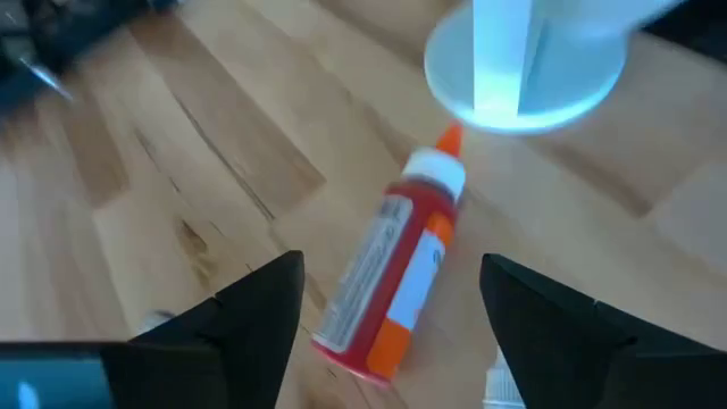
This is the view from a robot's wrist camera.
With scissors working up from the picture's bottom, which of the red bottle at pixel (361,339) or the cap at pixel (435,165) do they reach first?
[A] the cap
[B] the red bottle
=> B
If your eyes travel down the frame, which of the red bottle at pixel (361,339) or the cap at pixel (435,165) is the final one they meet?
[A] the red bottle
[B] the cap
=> A
